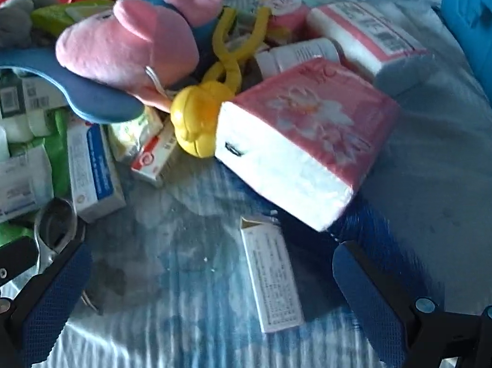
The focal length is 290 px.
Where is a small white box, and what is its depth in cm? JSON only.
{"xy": [271, 275], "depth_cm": 16.7}
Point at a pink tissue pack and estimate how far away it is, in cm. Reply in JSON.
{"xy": [305, 138], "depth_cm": 14.5}
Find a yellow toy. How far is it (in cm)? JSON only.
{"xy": [195, 119], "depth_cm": 18.6}
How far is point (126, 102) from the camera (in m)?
0.208
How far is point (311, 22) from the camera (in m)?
0.274
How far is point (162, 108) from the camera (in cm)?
22.9
